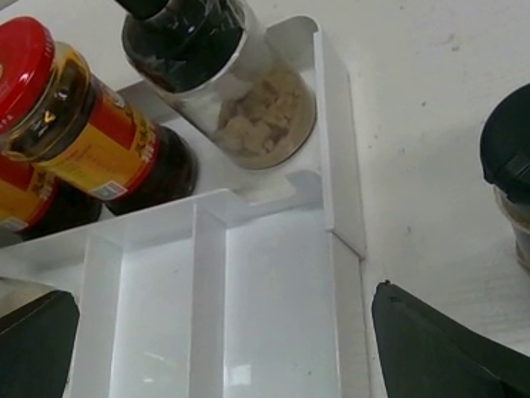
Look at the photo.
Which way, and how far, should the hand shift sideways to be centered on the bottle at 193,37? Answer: left by 1.6 centimeters
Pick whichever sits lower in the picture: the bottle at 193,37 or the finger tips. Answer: the finger tips
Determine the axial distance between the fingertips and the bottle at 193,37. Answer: 14.3 centimeters
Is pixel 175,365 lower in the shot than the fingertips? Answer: yes
